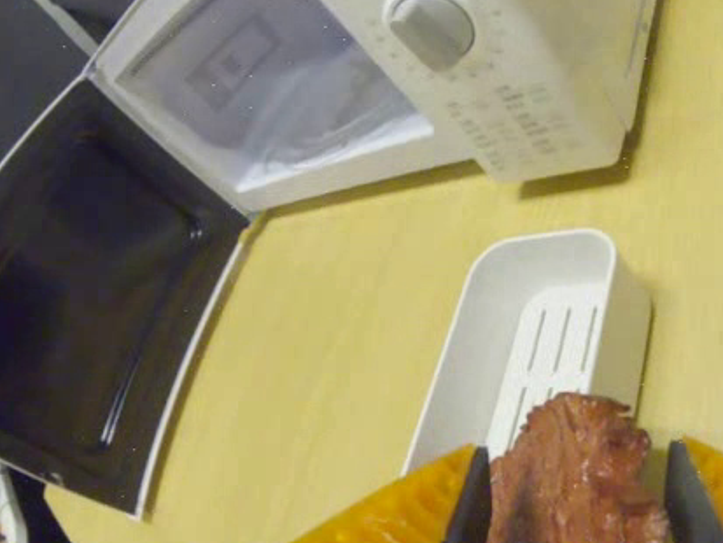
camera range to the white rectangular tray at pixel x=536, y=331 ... 23.5 cm
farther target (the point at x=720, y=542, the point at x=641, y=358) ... The point at x=641, y=358
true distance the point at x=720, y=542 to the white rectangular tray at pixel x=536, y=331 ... 15.5 cm
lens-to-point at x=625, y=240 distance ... 24.5 cm
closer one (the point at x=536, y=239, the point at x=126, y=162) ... The point at x=536, y=239
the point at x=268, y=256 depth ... 50.0 cm
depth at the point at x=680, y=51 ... 30.4 cm
